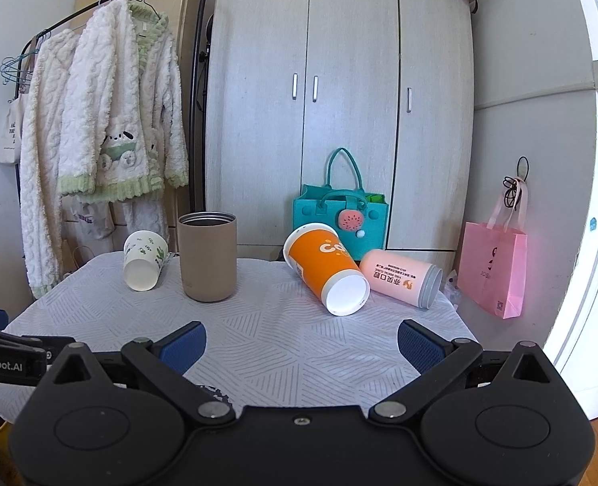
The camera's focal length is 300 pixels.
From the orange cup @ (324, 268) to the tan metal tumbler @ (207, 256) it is 14 cm.
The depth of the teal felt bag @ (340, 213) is 90 cm.
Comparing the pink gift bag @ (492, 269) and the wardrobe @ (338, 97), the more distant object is the wardrobe.
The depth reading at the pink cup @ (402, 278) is 38 cm.
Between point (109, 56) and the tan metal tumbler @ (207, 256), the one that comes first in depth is the tan metal tumbler @ (207, 256).
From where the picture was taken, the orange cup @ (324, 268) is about 37 cm away.
